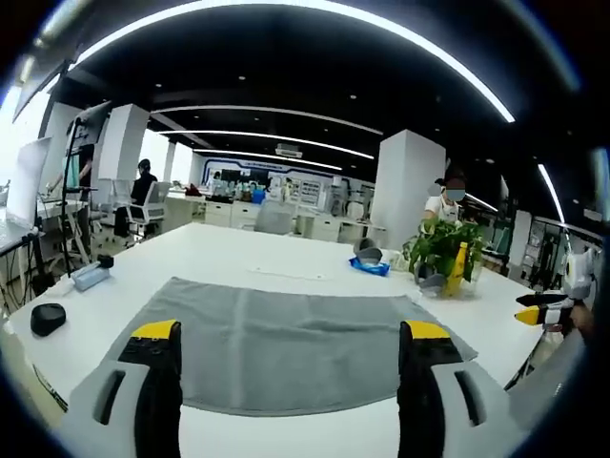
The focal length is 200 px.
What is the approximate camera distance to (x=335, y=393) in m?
0.210

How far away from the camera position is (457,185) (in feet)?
4.129

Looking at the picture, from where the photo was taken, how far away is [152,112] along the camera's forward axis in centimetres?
319.7

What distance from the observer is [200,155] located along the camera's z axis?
511.0 centimetres

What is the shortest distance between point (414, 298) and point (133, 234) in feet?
10.273

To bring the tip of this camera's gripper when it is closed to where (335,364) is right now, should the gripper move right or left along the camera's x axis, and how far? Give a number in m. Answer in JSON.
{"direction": "right", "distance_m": 0.065}

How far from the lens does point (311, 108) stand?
133.78 inches

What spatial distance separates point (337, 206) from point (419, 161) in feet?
6.007

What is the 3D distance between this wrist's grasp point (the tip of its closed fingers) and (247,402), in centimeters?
18.3

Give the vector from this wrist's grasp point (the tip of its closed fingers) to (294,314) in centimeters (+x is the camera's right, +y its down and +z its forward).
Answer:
(-0.4, 13.1, 29.2)

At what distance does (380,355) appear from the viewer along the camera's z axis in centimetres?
29.4

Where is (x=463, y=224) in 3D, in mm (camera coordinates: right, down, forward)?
(685, -28, 619)

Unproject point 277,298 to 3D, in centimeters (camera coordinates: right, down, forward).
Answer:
(-4.8, 16.4, 47.9)

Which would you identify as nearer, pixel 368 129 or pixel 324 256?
pixel 324 256

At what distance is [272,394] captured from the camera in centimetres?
20.0

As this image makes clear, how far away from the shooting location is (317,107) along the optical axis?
3325 millimetres

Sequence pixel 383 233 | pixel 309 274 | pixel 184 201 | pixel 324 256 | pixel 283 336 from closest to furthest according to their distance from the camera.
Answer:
pixel 283 336
pixel 309 274
pixel 324 256
pixel 184 201
pixel 383 233

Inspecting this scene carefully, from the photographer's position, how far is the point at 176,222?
280.6cm

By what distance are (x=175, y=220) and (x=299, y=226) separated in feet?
6.539

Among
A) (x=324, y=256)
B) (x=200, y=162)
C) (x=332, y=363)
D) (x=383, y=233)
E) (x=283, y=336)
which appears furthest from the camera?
(x=200, y=162)

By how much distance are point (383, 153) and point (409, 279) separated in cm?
387.0

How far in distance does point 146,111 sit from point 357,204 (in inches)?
202.81

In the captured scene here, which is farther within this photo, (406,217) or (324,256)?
(406,217)

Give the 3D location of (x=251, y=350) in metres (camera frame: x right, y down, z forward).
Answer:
(-0.075, 0.194, 0.283)

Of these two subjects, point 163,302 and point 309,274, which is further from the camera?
point 309,274

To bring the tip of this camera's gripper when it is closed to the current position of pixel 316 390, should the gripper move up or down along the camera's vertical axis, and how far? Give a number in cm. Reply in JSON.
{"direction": "down", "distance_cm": 17.0}

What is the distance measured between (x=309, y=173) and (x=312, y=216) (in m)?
2.754
